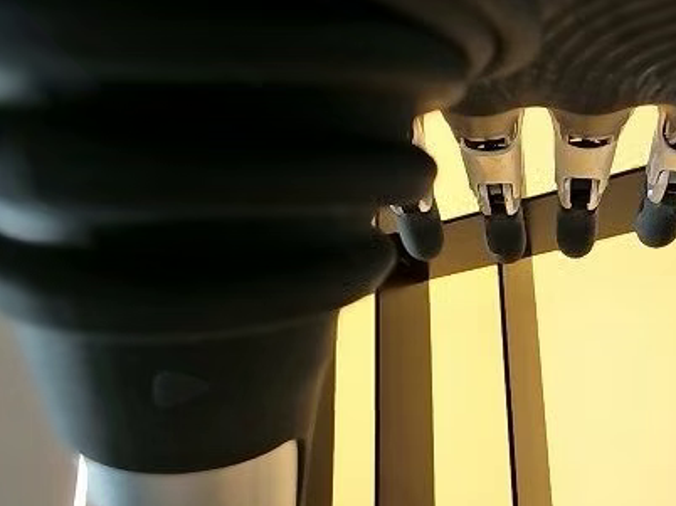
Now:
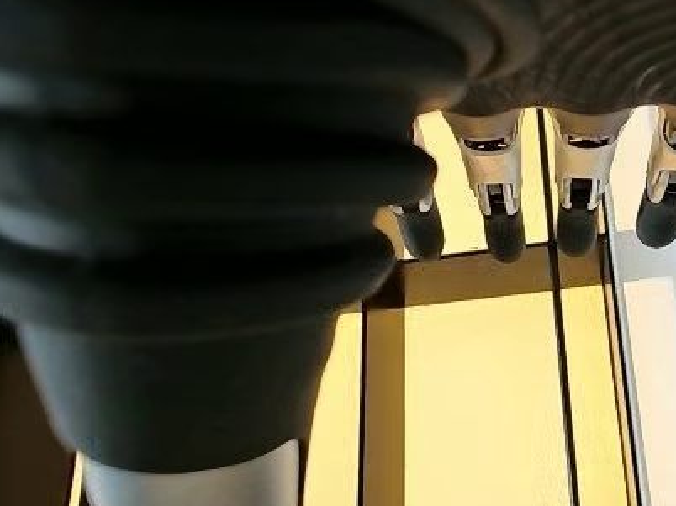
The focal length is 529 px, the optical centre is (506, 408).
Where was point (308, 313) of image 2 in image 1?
on the gripper
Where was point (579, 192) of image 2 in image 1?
on the gripper
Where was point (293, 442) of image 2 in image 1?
on the gripper
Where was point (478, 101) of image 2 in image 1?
on the gripper
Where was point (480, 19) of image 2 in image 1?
on the gripper
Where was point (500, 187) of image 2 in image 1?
on the gripper
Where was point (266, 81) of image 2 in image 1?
on the gripper
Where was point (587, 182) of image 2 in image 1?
on the gripper
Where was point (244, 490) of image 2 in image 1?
on the gripper
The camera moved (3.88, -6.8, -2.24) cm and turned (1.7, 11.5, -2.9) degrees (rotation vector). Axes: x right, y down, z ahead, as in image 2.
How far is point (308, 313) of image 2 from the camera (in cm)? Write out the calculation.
Same point in image 1: it moves with the camera, so can't triangulate
Depth by eye ≈ 6.1 cm
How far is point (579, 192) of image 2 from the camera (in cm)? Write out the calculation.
Same point in image 1: it moves with the camera, so can't triangulate
Depth by eye ≈ 15.5 cm
